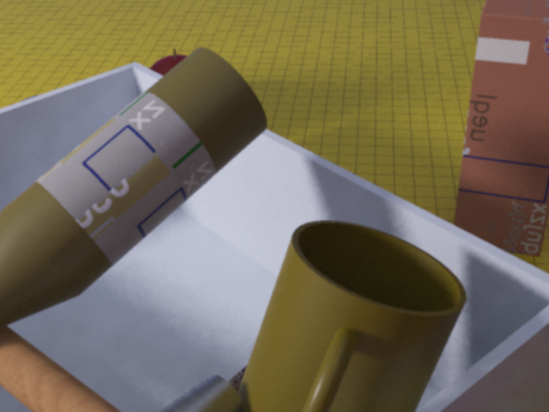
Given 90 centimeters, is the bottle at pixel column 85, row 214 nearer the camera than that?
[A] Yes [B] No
A

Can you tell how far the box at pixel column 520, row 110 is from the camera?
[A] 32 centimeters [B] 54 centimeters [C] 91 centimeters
B

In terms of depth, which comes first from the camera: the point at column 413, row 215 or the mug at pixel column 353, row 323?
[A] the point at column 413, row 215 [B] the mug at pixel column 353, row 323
B

